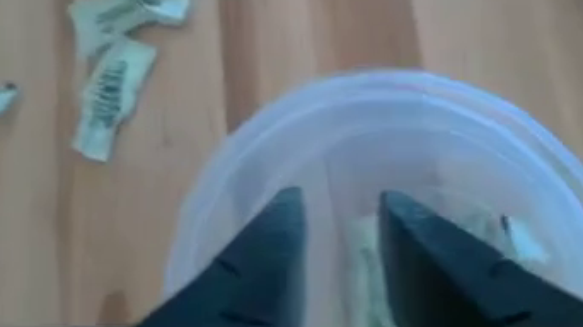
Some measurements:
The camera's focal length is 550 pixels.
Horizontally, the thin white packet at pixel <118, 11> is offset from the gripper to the left.
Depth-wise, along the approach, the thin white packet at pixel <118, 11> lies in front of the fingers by 0.178 m.
